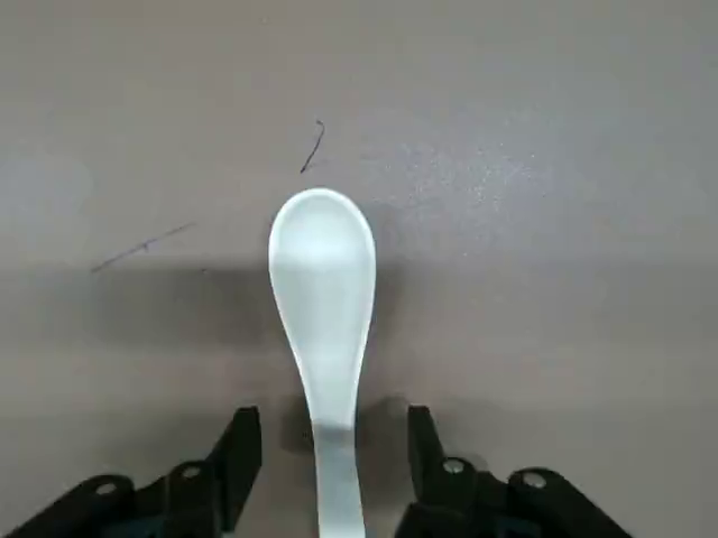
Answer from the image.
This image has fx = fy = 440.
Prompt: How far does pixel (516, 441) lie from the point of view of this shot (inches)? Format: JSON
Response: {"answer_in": 6.4}

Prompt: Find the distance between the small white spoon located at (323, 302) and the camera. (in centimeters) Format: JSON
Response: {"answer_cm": 15.2}

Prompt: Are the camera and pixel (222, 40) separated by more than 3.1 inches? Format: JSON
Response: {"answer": true}

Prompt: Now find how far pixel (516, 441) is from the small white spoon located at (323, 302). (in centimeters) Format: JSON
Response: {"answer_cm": 8.9}

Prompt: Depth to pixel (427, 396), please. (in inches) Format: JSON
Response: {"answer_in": 6.4}

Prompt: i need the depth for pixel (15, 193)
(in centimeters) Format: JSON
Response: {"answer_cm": 15.8}

